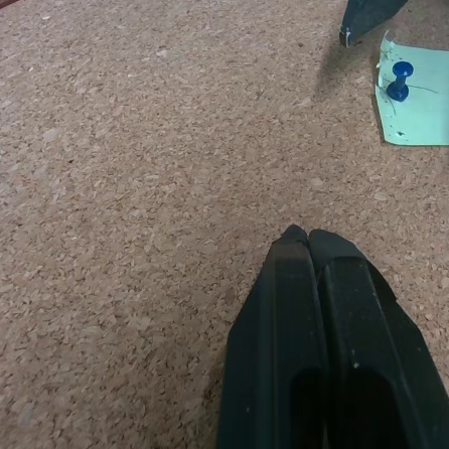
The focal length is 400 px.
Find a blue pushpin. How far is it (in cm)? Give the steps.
Location: (397, 91)
Opposite edges: (395, 99), (404, 61)
Size in the image = √((404 − 395)² + (99 − 61)²) = 39 px
Physical size ≈ 1.3 cm
Distance = focal length × physical size ÷ size in the image = 400 × 1.3 ÷ 39 = 13.3 cm
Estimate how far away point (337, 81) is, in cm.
14.9
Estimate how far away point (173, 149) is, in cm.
12.7
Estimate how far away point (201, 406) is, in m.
0.085
